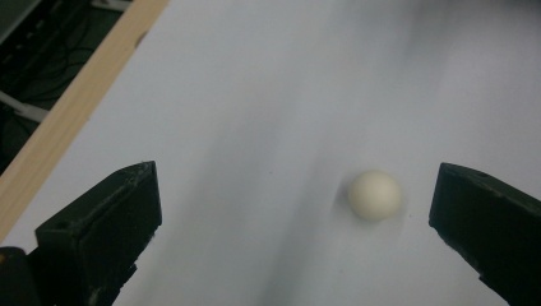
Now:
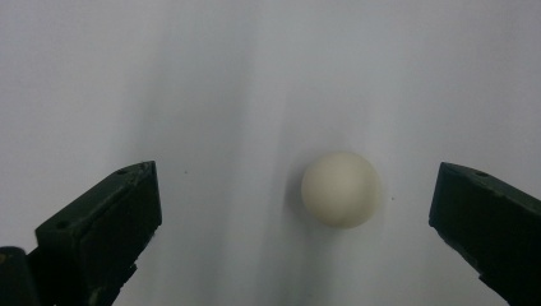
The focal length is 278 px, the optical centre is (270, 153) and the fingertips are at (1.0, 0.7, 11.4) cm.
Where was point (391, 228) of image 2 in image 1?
[406, 236]
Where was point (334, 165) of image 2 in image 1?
[372, 176]
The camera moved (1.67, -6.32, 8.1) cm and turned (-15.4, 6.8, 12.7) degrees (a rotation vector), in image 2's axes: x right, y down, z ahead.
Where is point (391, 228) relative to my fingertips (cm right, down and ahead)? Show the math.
Same point in image 1: (406, 236)
Lens distortion: small
With the camera's turn undone = (406, 236) rotated by (15.4, -6.8, -12.7) degrees = (370, 132)
Shift in y = 132 - 228 = -96 px
Pixels from centre = 132 - 153 = -21 px
Depth = (focal length * move down - pixels from centre * move ahead) / shift = (278 * (-6.32) - (-21) * 8.1) / (-96) = (-1756.96 - (-170.1)) / (-96) = -1586.86 / (-96) = 16.5 cm
Right of the camera = (x - centre x) * depth / focal length = (391 - 270) * 16.5 / 278 = 7.2 cm
Down from the camera = (y - centre y) * depth / focal length = (228 - 153) * 16.5 / 278 = 4.5 cm
Offset = (right, down, depth) - fingertips = (7.2, 4.5, 16.5) - (1.0, 0.7, 11.4) = (6.2, 3.8, 5.1) cm
Would the fingertips close on that exact spot? no
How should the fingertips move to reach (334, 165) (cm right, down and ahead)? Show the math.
Same point in image 1: (372, 176)
Lens distortion: small
With the camera's turn undone = (372, 176) rotated by (15.4, -6.8, -12.7) degrees = (332, 82)
Shift in y = 82 - 165 = -83 px
Pixels from centre = 82 - 153 = -71 px
Depth = (focal length * move down - pixels from centre * move ahead) / shift = (278 * (-6.32) - (-71) * 8.1) / (-83) = (-1756.96 - (-575.1)) / (-83) = -1181.86 / (-83) = 14.2 cm
Right of the camera = (x - centre x) * depth / focal length = (334 - 270) * 14.2 / 278 = 3.3 cm
Down from the camera = (y - centre y) * depth / focal length = (165 - 153) * 14.2 / 278 = 0.6 cm
Offset = (right, down, depth) - fingertips = (3.3, 0.6, 14.2) - (1.0, 0.7, 11.4) = (2.3, -0.1, 2.8) cm
Would the fingertips close on that exact spot? no
